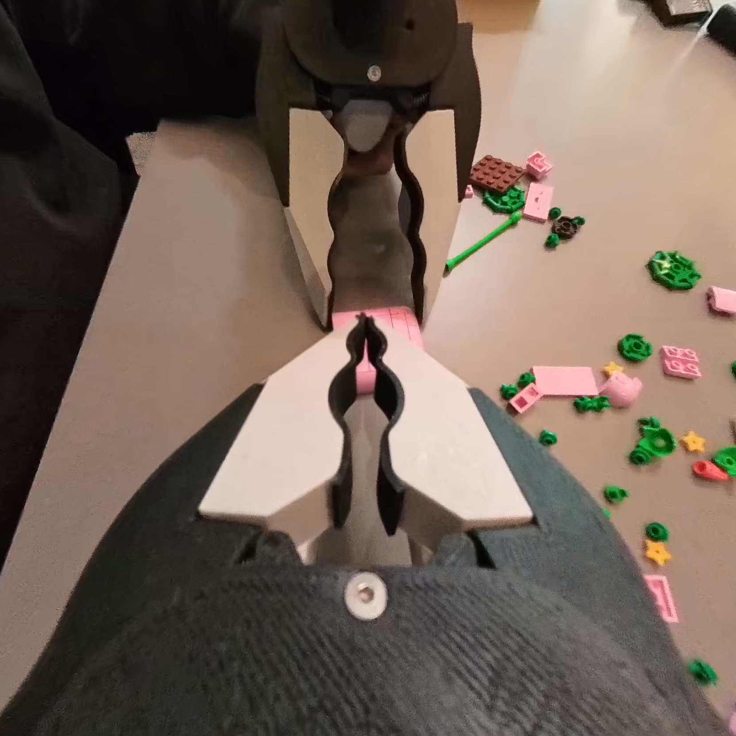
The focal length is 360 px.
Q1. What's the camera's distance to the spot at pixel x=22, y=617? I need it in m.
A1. 0.148 m.

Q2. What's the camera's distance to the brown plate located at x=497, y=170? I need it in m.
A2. 0.246 m.

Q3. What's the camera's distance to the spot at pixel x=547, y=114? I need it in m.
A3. 0.281 m.

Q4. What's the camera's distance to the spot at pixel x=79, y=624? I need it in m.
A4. 0.052 m.

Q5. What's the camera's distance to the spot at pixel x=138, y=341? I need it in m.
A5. 0.194 m.

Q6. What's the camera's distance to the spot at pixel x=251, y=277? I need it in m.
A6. 0.212 m.

